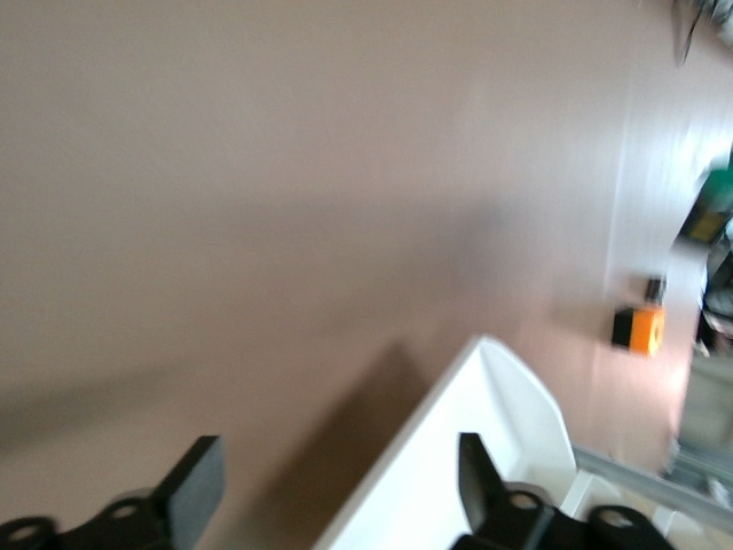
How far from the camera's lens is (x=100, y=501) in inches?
10.90

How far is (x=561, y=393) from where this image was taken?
0.725 metres

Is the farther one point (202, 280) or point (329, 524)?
point (329, 524)

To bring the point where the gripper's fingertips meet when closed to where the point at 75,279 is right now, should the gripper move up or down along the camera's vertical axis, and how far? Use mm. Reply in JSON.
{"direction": "up", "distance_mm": 63}

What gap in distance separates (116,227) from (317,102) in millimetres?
166

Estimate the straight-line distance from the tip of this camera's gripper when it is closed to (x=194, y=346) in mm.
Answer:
175

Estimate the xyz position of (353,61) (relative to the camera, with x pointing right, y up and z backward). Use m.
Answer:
(-0.013, 0.171, -0.345)

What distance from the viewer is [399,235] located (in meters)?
0.412

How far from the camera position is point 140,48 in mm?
249

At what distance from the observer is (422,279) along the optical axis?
1.456 feet

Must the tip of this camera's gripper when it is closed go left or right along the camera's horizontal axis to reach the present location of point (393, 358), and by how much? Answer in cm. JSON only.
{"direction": "right", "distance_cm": 3.3}

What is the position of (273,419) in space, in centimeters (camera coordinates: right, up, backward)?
(-7.8, -11.2, -35.5)

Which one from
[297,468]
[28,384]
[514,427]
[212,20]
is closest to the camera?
[28,384]

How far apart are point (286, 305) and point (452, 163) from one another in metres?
0.225

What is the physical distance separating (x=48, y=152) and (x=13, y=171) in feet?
0.061

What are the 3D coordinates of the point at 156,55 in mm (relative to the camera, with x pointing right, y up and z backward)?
(-124, 130, -254)

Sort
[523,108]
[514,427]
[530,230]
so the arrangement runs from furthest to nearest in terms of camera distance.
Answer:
[530,230] → [523,108] → [514,427]

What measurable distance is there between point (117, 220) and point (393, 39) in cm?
25.9

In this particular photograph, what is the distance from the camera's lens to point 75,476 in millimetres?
265

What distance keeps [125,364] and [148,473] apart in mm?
80

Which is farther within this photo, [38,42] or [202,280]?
[202,280]

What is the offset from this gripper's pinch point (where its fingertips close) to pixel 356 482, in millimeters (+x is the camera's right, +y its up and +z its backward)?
(-3, -136, -267)

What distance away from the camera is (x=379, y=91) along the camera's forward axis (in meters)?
0.367

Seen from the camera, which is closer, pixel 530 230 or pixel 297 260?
pixel 297 260

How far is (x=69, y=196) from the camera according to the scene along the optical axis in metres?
0.239

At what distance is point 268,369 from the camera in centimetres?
34.3

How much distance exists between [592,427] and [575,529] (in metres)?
0.875
